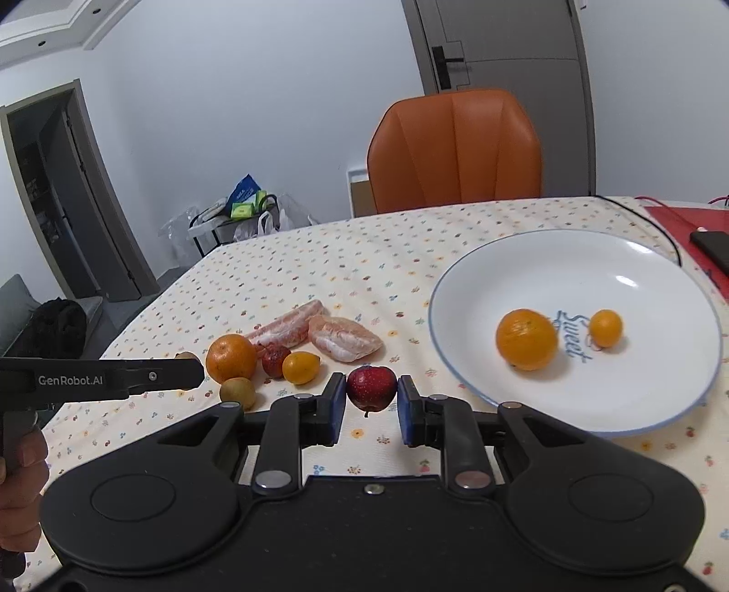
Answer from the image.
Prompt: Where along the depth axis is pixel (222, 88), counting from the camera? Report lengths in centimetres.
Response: From the viewpoint of this photo, pixel (222, 88) is 164.2 centimetres away.

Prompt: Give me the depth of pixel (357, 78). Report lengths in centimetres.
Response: The estimated depth of pixel (357, 78) from the camera is 152.5 centimetres.

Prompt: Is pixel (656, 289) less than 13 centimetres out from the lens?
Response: No

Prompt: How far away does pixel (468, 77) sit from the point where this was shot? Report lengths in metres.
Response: From the lens, pixel (468, 77) is about 1.397 metres away.

